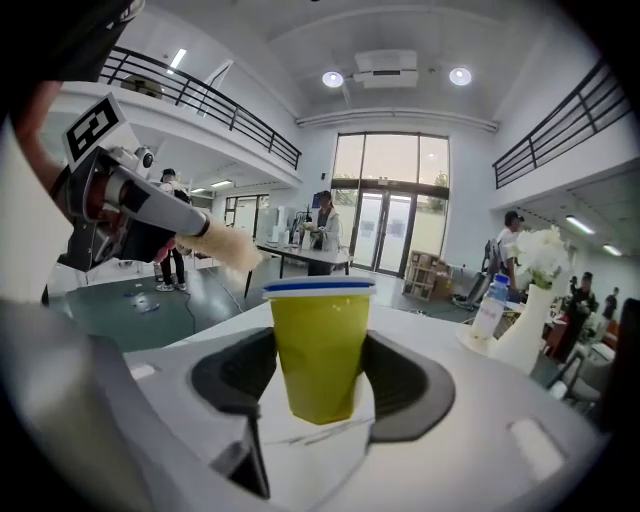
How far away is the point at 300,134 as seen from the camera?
4453 mm

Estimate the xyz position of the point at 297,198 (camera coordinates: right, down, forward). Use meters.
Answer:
(-0.816, -1.939, 4.885)

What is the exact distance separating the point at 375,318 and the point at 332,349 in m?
0.39

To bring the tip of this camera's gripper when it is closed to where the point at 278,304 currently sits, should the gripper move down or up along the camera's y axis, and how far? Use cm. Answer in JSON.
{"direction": "up", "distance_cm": 2.8}

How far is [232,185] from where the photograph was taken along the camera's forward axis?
191.41 inches

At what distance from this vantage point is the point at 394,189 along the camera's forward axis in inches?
148.13

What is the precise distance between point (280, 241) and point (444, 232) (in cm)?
404.4

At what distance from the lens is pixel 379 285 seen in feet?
10.50

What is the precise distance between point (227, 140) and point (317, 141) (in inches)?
121.80

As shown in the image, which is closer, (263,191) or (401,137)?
(401,137)

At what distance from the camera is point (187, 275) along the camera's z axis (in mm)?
2231

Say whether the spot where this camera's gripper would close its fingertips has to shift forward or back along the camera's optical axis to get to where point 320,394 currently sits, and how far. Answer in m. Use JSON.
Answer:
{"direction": "back", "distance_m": 0.038}

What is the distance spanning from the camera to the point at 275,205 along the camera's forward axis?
209.27 inches

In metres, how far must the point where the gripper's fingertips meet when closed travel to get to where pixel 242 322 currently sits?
0.28

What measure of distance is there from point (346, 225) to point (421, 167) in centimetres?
277.1

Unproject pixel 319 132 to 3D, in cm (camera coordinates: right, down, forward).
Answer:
(-7.4, -422.7, 433.0)

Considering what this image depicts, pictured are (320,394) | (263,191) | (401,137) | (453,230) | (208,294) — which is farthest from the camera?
(263,191)

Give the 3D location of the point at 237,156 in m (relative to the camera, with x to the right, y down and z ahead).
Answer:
(-1.839, -2.175, 2.703)

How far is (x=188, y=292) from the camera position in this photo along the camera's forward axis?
1.68 metres

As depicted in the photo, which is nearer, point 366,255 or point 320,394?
point 320,394

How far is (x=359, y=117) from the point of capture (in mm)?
3479

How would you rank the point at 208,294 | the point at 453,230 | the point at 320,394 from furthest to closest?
the point at 453,230, the point at 208,294, the point at 320,394

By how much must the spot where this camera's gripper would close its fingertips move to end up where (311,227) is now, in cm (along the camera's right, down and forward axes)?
(-11.5, -39.3, 168.1)

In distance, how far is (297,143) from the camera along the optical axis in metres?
4.45

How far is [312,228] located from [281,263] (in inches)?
35.87

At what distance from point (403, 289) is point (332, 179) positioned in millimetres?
3760

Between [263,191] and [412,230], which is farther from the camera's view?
[263,191]
